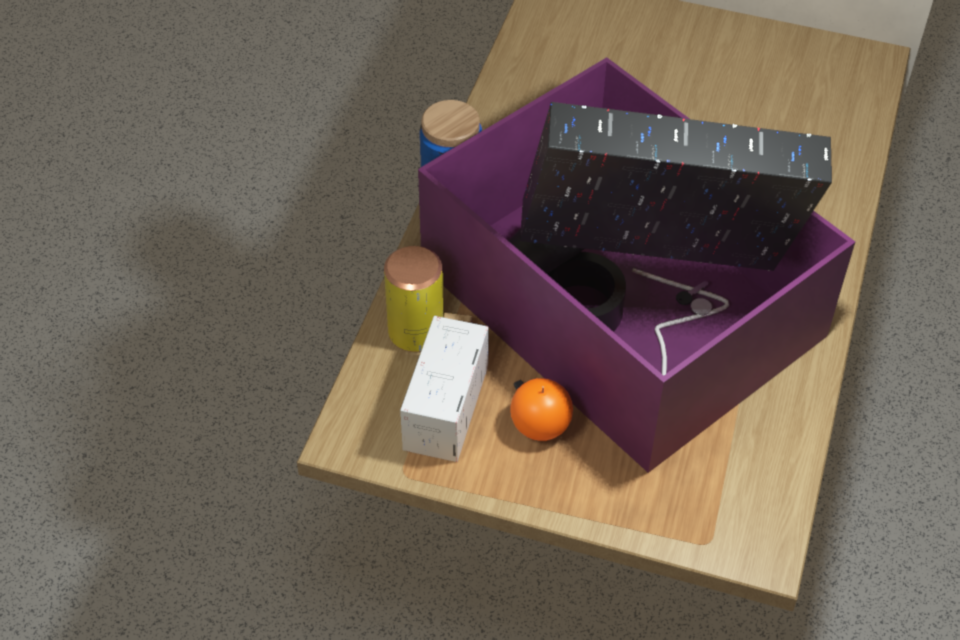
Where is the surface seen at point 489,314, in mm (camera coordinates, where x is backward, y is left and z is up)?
(-1791, -11, 7)

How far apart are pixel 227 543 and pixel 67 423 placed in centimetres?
36.2

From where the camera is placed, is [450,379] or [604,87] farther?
[604,87]

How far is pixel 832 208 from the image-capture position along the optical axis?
1938 mm

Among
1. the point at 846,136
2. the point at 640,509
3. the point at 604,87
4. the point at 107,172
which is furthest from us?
the point at 107,172

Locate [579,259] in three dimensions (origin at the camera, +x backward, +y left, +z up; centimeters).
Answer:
(-181.3, -11.9, 7.3)

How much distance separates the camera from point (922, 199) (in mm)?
2790

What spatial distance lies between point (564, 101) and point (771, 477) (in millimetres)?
523

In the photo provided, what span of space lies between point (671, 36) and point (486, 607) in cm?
88.0

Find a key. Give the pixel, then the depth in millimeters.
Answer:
(688, 295), 1831 millimeters

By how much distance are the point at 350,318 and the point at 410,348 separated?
83.8 cm

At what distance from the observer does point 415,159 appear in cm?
284.7

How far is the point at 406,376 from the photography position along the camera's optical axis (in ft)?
5.791

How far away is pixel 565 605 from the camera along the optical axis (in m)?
2.260

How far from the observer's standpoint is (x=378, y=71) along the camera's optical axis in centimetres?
300.1

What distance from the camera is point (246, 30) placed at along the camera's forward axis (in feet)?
10.091

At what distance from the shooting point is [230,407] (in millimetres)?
2484
